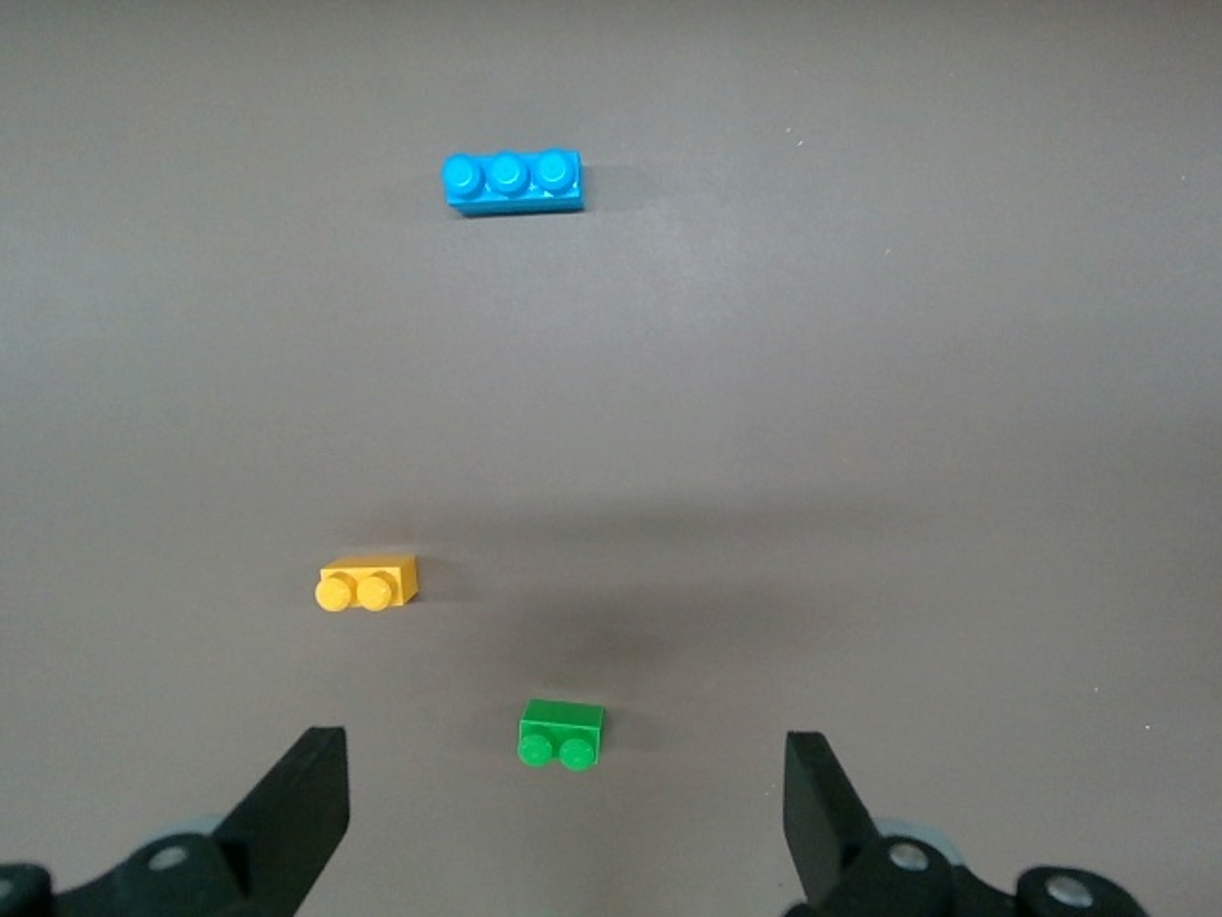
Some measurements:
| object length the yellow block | 7.1cm. |
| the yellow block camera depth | 54.8cm. |
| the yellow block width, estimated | 4.1cm. |
